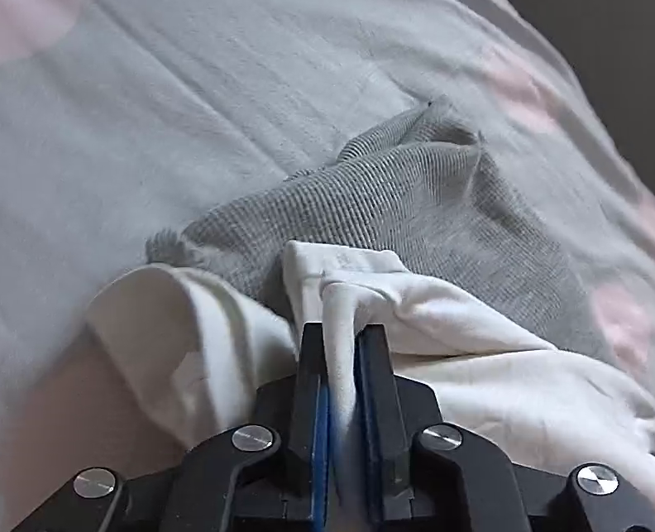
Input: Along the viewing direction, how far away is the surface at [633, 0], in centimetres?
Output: The camera is 80.8 centimetres from the surface at [633, 0].
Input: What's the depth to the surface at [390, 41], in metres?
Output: 0.246 metres, roughly.
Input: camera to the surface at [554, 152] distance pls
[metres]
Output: I'd say 0.273 metres.
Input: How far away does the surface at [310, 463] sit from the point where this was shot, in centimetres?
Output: It's roughly 7.7 centimetres from the lens.
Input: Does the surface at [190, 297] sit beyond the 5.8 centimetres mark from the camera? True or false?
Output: true
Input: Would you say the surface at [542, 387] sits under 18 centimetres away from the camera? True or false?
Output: true
